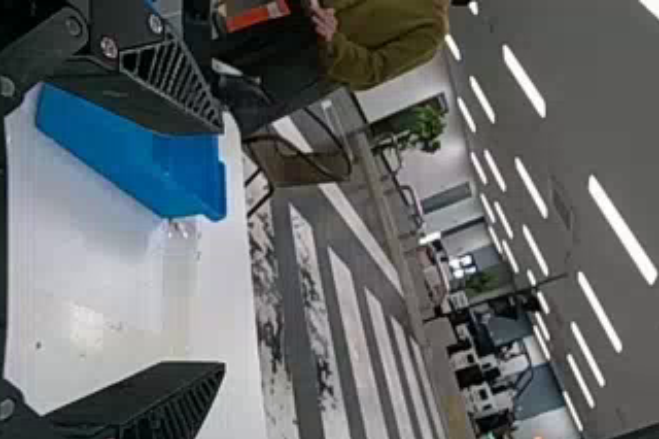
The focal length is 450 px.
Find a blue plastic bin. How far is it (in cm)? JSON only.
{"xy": [155, 172], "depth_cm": 49.6}
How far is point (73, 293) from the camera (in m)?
0.413
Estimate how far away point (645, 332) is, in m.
5.012
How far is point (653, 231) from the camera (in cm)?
388.4
